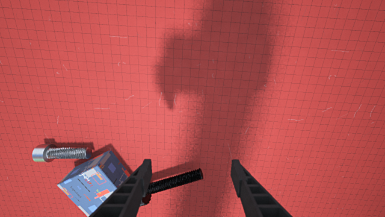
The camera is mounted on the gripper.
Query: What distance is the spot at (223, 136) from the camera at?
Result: 240 mm.
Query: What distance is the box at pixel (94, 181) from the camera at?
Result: 222 mm.
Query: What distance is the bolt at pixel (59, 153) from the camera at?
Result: 230 mm.
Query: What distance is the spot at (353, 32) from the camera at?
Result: 194 mm.
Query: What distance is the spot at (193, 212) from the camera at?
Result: 289 mm.
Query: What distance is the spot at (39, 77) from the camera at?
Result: 215 mm.
